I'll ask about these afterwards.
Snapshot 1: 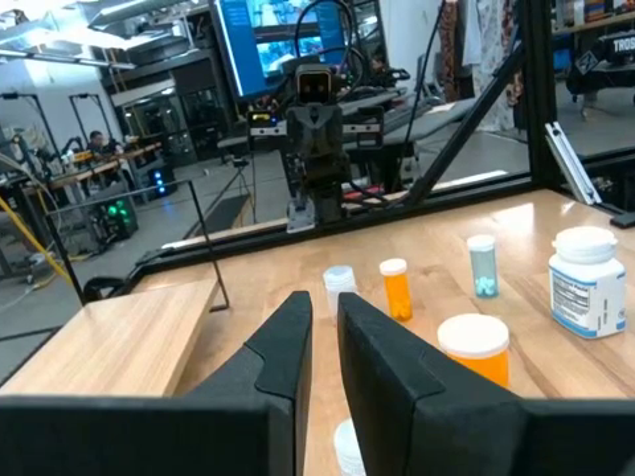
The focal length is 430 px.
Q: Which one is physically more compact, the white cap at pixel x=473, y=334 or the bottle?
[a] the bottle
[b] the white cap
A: [b] the white cap
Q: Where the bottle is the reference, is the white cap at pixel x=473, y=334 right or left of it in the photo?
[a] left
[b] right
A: [a] left
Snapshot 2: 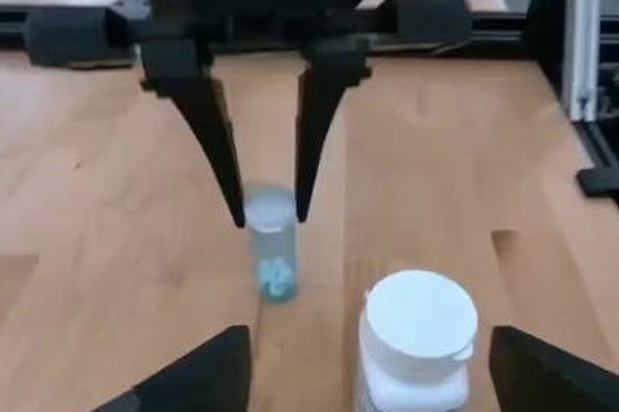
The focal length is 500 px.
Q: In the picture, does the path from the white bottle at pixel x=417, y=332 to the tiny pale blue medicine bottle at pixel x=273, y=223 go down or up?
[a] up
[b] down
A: [a] up
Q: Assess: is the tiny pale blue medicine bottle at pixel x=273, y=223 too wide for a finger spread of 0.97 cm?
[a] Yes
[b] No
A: [a] Yes
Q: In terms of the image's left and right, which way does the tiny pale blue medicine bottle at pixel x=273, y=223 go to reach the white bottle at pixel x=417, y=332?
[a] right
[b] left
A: [a] right
